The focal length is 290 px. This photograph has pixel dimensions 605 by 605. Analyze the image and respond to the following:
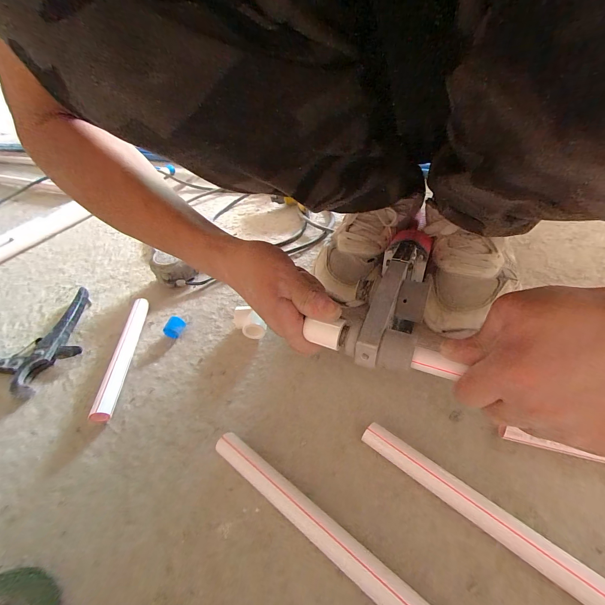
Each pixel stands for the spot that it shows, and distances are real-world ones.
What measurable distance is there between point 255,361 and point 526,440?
27.3 centimetres

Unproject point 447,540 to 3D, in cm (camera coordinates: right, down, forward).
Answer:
(10.6, 17.4, 21.0)

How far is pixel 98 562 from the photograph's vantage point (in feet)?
0.712

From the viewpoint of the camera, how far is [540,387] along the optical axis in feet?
0.548

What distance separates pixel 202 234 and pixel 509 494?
0.344 meters

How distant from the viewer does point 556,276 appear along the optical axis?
0.408m

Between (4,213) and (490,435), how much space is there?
3.936ft

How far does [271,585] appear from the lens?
0.202 meters

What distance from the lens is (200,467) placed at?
26.5 centimetres

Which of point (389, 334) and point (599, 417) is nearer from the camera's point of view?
point (599, 417)

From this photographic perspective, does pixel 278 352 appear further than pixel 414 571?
Yes

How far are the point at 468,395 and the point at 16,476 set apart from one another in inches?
16.01

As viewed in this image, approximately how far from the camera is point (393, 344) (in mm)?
235

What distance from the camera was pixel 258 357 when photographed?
1.163 ft

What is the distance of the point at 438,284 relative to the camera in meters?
0.349

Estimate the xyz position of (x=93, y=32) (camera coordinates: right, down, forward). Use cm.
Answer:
(-8.5, -11.0, 11.9)

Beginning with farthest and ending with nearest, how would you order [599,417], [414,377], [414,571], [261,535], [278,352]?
[278,352], [414,377], [261,535], [414,571], [599,417]

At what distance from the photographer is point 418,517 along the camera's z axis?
222mm

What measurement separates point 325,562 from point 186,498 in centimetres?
12.4

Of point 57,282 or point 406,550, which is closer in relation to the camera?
point 406,550

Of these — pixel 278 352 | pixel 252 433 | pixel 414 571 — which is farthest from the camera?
pixel 278 352

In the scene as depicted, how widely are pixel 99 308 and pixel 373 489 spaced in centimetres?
45.5

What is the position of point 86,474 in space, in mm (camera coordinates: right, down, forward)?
(-202, 161, 268)
